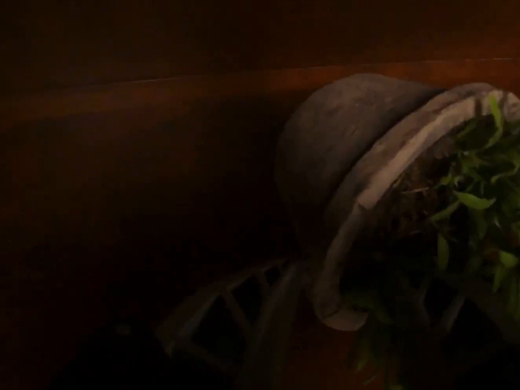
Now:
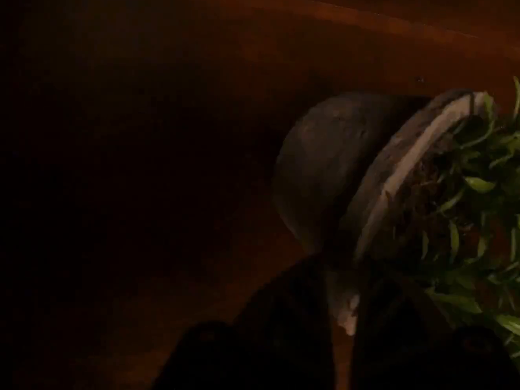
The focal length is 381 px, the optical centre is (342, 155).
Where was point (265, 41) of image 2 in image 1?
[209, 140]
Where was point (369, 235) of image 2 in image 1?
moved
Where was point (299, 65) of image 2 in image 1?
[257, 163]
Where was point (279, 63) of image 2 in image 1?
[228, 167]
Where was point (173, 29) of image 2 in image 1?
[84, 155]
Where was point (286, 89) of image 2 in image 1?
[238, 205]
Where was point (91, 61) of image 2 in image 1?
out of view
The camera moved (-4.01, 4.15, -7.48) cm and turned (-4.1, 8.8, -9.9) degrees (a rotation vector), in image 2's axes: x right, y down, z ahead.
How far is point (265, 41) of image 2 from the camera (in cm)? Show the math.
Match in image 1: (209, 140)
Lens distortion: small
With the camera's turn undone = (209, 140) rotated by (4.1, -8.8, 9.9) degrees = (145, 81)
Disparity in x = 145 - 265 = -120 px
Pixels from centre = 145 - 342 = -197 px
Depth = (focal length * move right - pixels from centre * move ahead) / disparity = (381 * (-4.01) - (-197) * (-7.48)) / (-120) = (-1527.81 - 1473.56) / (-120) = -3001.37 / (-120) = 25.0 cm
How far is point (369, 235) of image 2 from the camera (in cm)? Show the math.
Match in image 1: it moved, so can't triangulate
Depth ~ 11.6 cm
